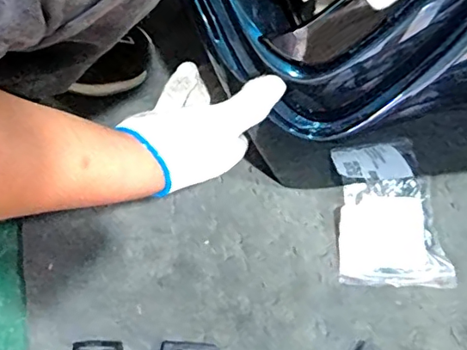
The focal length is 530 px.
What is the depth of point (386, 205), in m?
0.530
